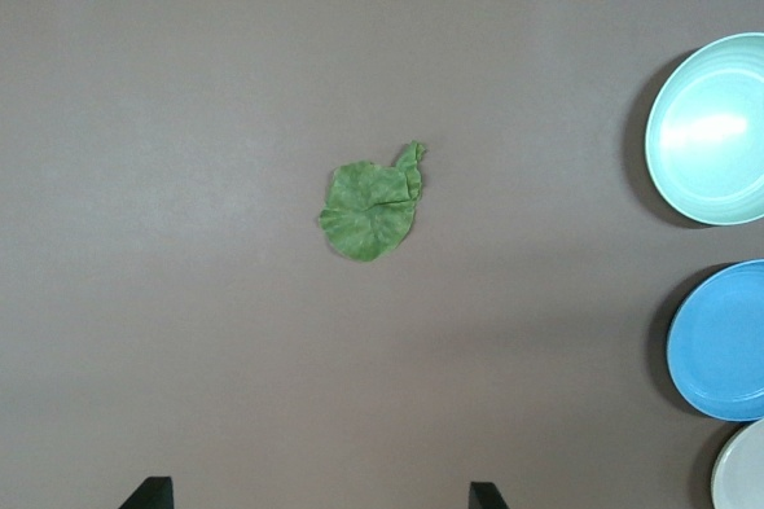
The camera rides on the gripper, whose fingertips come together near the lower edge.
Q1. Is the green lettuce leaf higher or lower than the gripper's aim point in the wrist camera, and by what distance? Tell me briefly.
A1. 135 mm up relative to the gripper axis.

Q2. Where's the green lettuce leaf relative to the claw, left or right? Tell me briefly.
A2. Right, no doubt.

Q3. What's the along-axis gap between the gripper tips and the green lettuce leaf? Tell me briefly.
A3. Roughly 426 mm ahead of the tips.

